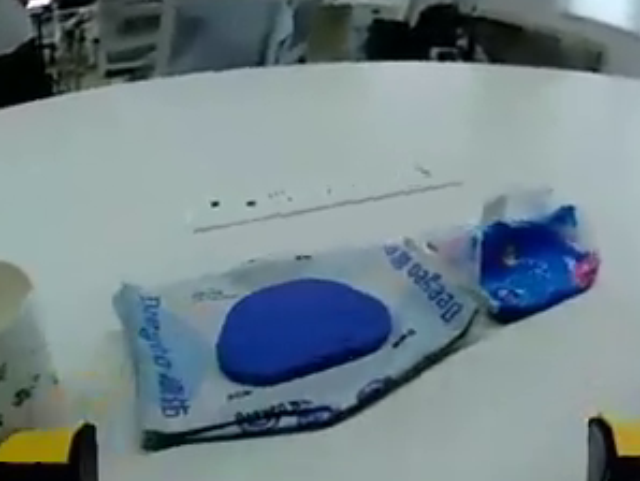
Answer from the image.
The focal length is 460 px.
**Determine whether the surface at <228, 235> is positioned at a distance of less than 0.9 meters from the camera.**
yes

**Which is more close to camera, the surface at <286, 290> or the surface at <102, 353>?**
the surface at <102, 353>

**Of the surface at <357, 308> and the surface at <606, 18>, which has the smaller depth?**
the surface at <357, 308>

